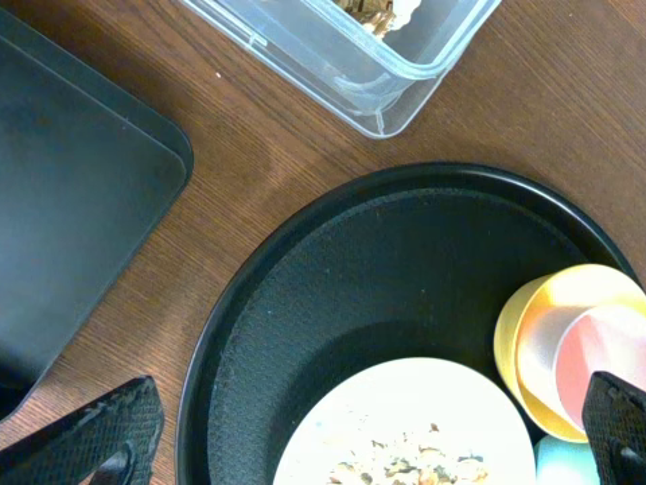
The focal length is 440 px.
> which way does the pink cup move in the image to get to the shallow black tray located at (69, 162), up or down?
up
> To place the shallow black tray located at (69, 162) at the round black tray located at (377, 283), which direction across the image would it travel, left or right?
right
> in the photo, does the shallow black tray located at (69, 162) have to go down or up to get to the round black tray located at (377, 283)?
down
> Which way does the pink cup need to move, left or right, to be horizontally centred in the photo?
left
